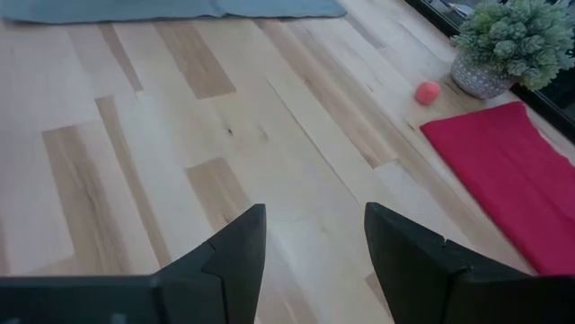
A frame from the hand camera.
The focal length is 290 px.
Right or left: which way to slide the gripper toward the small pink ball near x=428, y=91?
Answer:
Right.
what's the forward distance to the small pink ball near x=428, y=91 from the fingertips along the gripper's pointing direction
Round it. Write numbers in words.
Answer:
Thirty-one centimetres.
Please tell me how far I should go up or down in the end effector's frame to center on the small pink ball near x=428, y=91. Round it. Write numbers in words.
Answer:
Up by one centimetre.
